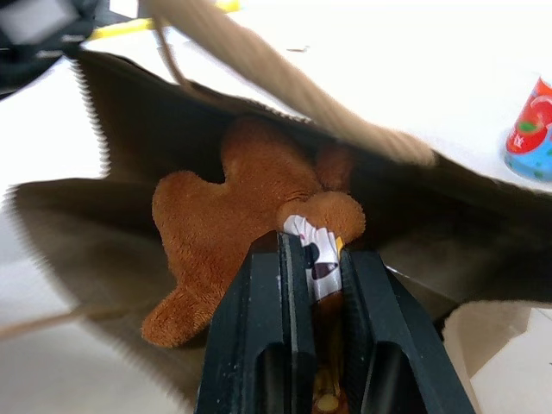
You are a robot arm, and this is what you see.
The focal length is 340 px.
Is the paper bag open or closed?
It's open.
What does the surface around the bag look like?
It is a plain white surface.
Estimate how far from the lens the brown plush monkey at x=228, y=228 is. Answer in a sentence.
I'd say 110mm.
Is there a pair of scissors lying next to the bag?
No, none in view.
